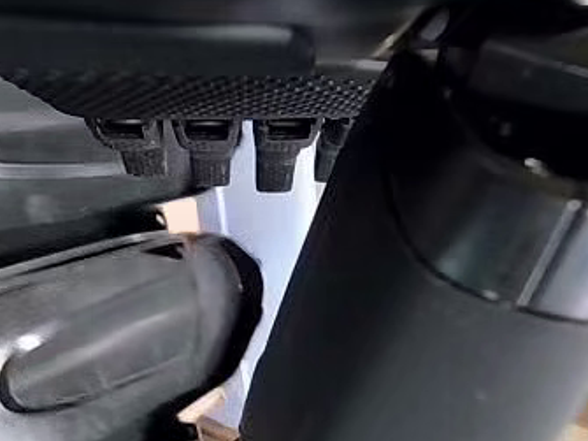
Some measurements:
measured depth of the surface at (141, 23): 63 millimetres
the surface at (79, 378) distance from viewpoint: 300 millimetres
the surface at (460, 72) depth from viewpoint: 64 millimetres
